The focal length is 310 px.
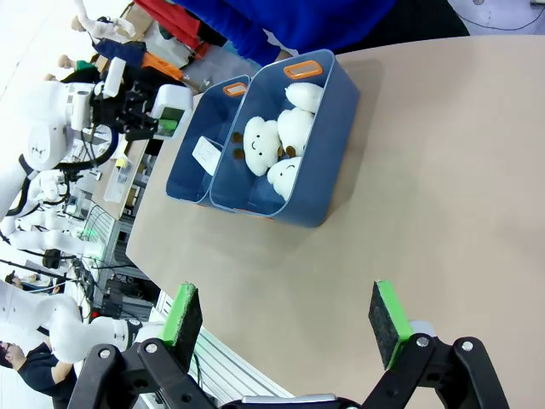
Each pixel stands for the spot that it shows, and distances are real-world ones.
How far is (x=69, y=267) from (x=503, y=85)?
3173mm

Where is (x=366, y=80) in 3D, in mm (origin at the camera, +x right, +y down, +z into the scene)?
(160, -224, 483)

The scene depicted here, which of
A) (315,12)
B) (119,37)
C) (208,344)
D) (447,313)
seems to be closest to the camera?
(447,313)

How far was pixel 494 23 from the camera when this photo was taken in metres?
1.083

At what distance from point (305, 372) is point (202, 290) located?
304 mm

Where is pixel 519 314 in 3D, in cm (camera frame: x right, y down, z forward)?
(26.0, 11.0, 23.6)

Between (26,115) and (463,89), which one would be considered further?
(26,115)

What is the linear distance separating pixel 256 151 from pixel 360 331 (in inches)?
13.14

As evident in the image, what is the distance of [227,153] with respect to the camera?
54.0 cm

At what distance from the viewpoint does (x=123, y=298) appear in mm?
2113

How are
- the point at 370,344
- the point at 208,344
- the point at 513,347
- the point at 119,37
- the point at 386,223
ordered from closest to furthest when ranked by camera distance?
the point at 513,347
the point at 370,344
the point at 386,223
the point at 208,344
the point at 119,37

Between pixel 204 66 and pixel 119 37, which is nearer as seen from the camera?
pixel 119 37

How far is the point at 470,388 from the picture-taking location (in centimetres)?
7.0

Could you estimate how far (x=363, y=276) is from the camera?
388 millimetres

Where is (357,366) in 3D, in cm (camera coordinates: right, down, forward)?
(10.7, 20.0, 35.0)

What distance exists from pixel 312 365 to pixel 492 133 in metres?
0.392

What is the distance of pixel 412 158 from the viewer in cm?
38.7

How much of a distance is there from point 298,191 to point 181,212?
472mm

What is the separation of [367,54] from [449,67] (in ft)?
0.551

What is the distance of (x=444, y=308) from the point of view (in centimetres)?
30.1

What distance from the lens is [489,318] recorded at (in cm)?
26.1

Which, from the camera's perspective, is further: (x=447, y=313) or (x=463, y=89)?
(x=463, y=89)

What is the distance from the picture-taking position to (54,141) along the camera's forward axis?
47.1cm
